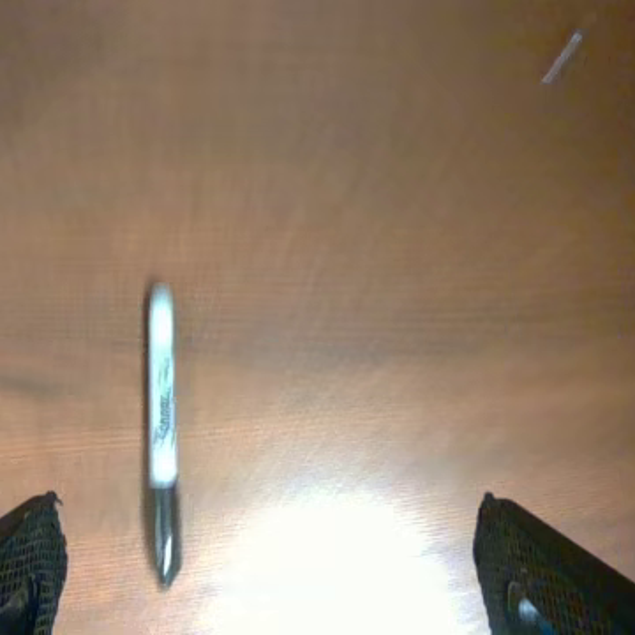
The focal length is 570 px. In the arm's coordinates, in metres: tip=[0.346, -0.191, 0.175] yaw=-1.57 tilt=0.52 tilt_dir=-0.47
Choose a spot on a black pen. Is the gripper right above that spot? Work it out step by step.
Black pen: at (163, 399)
Spot straight below the gripper: (179, 399)
Gap right in the picture ≈ -0.008 m
Gap up in the picture ≈ 0.001 m
Picture right, in the arm's axes = (cos(yaw), sin(yaw)) = (cos(-1.57), sin(-1.57)) = (0.001, -1.000)
Picture up, in the arm's axes = (-sin(yaw), cos(yaw)) = (1.000, 0.001)
Move = gap right × picture right + gap up × picture up = -0.008 × (0.001, -1.000) + 0.001 × (1.000, 0.001) = (0.001, 0.008) m
New position = tip + move = (0.346, -0.191) + (0.001, 0.008) = (0.347, -0.183) m
Length of the move = √(0.001² + 0.008²) = 0.008 m
Lined up (within 0.02 m)? 0.008 < 0.02, so yes
